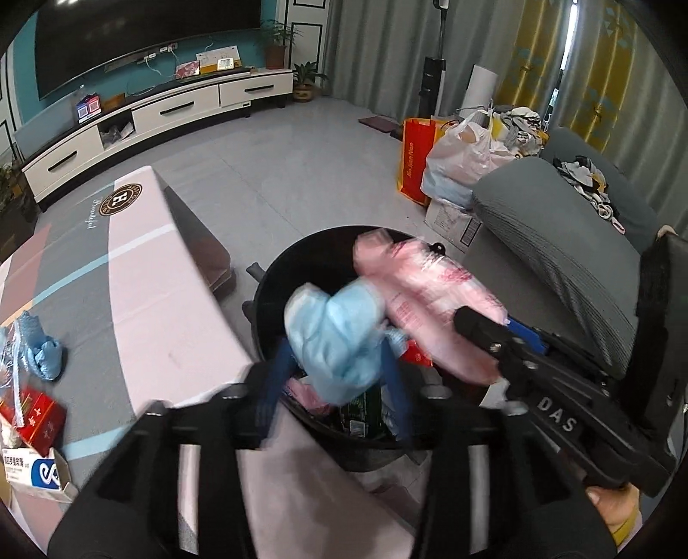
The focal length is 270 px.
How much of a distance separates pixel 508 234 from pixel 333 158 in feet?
3.351

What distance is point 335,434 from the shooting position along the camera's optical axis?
155mm

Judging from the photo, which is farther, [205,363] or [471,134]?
[471,134]

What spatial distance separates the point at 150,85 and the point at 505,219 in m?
2.112

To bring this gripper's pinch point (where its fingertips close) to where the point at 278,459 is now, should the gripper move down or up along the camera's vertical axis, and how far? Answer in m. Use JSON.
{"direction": "down", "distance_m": 0.091}

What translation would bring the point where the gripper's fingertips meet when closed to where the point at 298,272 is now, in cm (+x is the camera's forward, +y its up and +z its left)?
(14.2, 3.9, 3.6)

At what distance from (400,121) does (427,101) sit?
561 millimetres

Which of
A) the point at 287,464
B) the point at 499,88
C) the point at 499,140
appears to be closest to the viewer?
the point at 287,464

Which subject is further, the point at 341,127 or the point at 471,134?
the point at 341,127

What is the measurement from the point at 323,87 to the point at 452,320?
266.5cm

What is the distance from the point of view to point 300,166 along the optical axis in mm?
1196

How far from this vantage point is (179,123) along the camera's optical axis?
4.279 feet

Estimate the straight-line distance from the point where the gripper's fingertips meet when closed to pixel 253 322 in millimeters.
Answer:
90

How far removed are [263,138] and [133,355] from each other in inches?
60.23

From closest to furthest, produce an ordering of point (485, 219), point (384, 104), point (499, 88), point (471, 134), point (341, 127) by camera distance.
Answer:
point (485, 219), point (471, 134), point (499, 88), point (341, 127), point (384, 104)

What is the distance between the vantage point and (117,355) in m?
0.170

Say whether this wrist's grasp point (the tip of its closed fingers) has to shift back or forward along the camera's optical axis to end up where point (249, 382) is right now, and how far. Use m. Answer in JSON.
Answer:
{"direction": "back", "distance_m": 0.041}

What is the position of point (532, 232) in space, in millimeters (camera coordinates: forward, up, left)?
(440, 94, -426)

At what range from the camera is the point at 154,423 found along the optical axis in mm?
60

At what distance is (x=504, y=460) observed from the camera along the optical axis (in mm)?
49

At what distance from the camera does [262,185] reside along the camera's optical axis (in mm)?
1069

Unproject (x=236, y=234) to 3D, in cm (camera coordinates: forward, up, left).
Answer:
(87.2, 14.8, 33.5)

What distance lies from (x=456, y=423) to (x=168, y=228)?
1.080 feet

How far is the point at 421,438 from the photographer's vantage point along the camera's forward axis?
6.9 centimetres

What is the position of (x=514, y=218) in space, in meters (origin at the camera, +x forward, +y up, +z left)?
(0.467, 0.127, -0.396)

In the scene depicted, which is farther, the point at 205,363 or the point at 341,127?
the point at 341,127

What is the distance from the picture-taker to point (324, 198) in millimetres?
1039
